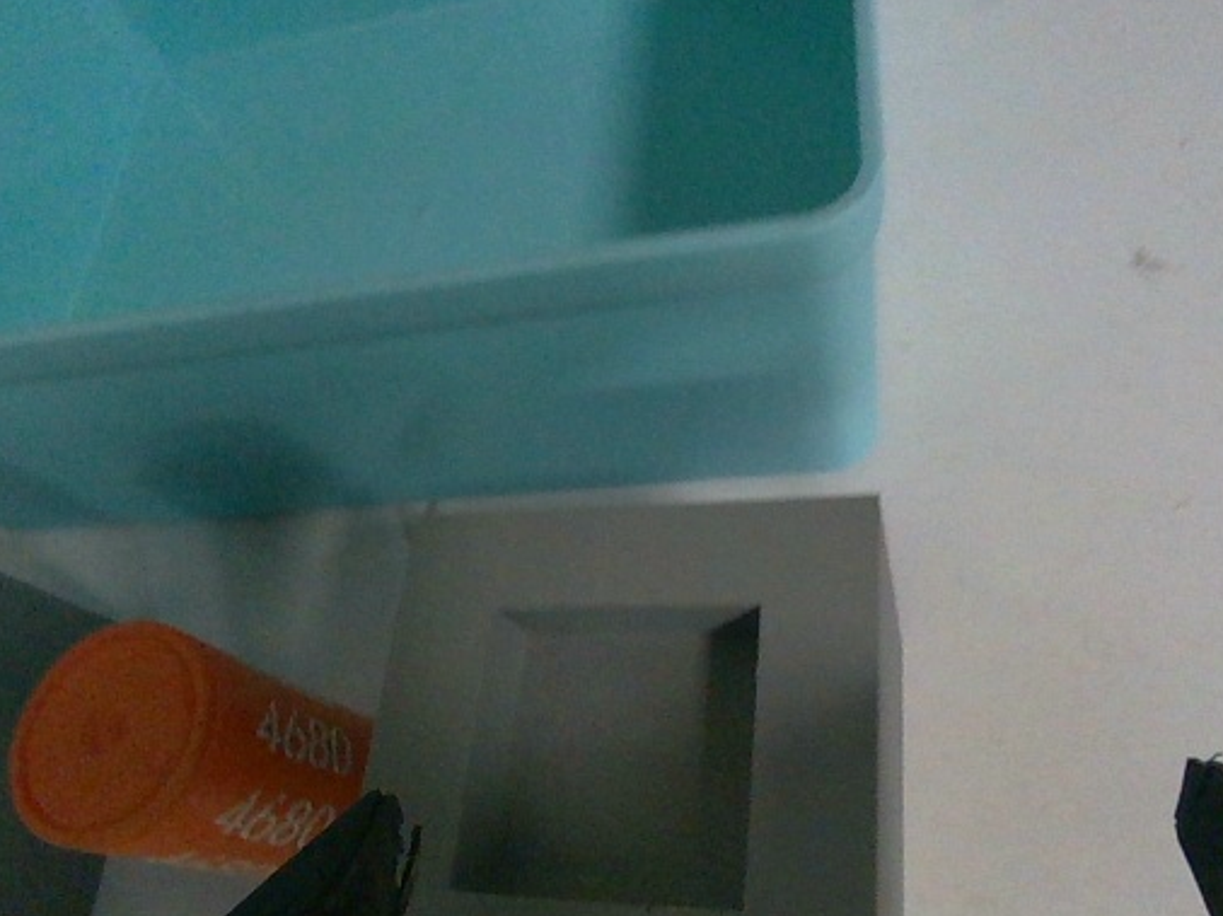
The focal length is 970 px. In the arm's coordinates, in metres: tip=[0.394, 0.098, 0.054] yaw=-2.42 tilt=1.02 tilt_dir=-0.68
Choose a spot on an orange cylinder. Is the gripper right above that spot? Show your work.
Orange cylinder: at (165, 752)
Going straight down, the gripper lands at: (813, 886)
Gap right in the image ≈ -0.126 m
Gap up in the image ≈ 0.030 m
Image right, in the arm's axes = (cos(yaw), sin(yaw)) = (cos(-2.42), sin(-2.42)) = (-0.751, -0.661)
Image up, in the arm's axes = (-sin(yaw), cos(yaw)) = (0.661, -0.751)
Move = gap right × image right + gap up × image up = -0.126 × (-0.751, -0.661) + 0.030 × (0.661, -0.751) = (0.114, 0.061) m
New position = tip + move = (0.394, 0.098) + (0.114, 0.061) = (0.508, 0.159) m
Length of the move = √(0.114² + 0.061²) = 0.129 m
Lined up (within 0.02 m)? 0.129 ≥ 0.02, so no
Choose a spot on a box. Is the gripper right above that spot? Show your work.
Box: at (250, 257)
Going straight down, the gripper lands at: (813, 886)
Gap right in the image ≈ -0.205 m
Gap up in the image ≈ 0.244 m
Image right, in the arm's axes = (cos(yaw), sin(yaw)) = (cos(-2.42), sin(-2.42)) = (-0.751, -0.661)
Image up, in the arm's axes = (-sin(yaw), cos(yaw)) = (0.661, -0.751)
Move = gap right × image right + gap up × image up = -0.205 × (-0.751, -0.661) + 0.244 × (0.661, -0.751) = (0.315, -0.048) m
New position = tip + move = (0.394, 0.098) + (0.315, -0.048) = (0.709, 0.050) m
Length of the move = √(0.315² + (-0.048)²) = 0.319 m
Lined up (within 0.02 m)? 0.319 ≥ 0.02, so no
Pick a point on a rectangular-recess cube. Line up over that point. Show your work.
Rectangular-recess cube: at (641, 728)
Going straight down, the gripper lands at: (813, 886)
Gap right in the image ≈ -0.032 m
Gap up in the image ≈ 0.031 m
Image right, in the arm's axes = (cos(yaw), sin(yaw)) = (cos(-2.42), sin(-2.42)) = (-0.751, -0.661)
Image up, in the arm's axes = (-sin(yaw), cos(yaw)) = (0.661, -0.751)
Move = gap right × image right + gap up × image up = -0.032 × (-0.751, -0.661) + 0.031 × (0.661, -0.751) = (0.045, -0.002) m
New position = tip + move = (0.394, 0.098) + (0.045, -0.002) = (0.439, 0.096) m
Length of the move = √(0.045² + (-0.002)²) = 0.045 m
Lined up before moving (within 0.02 m)? 0.045 ≥ 0.02, so no
